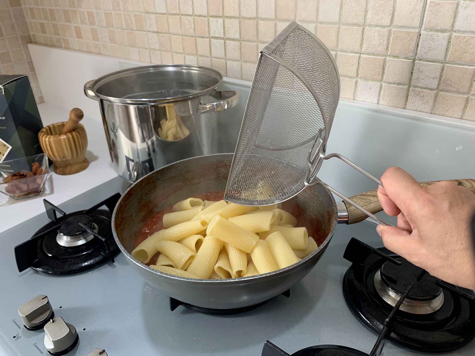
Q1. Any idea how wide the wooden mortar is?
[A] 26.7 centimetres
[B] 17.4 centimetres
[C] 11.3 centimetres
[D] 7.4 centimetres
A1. [C] 11.3 centimetres

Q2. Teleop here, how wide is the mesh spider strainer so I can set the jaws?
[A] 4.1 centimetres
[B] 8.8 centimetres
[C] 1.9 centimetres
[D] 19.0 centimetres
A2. [D] 19.0 centimetres

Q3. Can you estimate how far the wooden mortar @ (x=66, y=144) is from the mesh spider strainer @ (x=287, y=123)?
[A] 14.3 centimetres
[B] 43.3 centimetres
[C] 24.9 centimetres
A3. [B] 43.3 centimetres

